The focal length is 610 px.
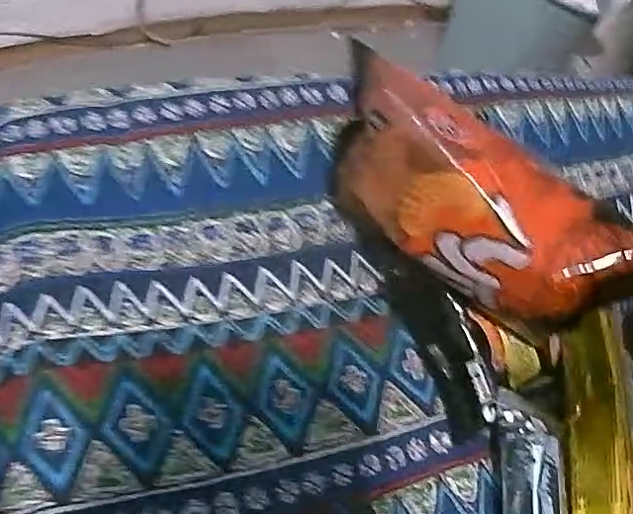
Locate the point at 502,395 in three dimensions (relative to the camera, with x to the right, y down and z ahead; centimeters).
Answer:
(9.4, 6.3, 28.3)

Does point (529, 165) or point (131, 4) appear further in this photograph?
point (131, 4)

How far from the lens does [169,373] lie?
9.96 inches

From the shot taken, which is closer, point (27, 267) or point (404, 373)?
point (27, 267)

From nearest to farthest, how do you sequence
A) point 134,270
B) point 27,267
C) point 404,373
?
point 27,267, point 134,270, point 404,373

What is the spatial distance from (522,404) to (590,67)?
108.5 cm

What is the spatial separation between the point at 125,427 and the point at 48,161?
14.4 cm

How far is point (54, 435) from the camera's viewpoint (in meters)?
0.21

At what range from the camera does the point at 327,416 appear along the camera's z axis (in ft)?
0.90

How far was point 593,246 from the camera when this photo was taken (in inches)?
9.25

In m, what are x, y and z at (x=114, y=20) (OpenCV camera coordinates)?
(-0.287, -0.375, 0.855)

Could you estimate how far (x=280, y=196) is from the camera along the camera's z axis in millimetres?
328

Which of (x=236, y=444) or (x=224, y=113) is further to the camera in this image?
(x=224, y=113)

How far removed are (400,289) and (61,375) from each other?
0.549 ft

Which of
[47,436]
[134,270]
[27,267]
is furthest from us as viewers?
[134,270]

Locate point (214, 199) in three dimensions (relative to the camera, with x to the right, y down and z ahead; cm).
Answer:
(-5.2, -3.0, 31.3)

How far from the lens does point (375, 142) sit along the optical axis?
0.26 meters

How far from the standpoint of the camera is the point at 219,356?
0.877 feet

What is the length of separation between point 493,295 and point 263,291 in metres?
0.11

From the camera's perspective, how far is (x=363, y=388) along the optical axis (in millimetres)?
287

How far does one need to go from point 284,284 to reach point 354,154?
0.239ft

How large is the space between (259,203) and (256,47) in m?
0.70

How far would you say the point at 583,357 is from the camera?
0.996ft
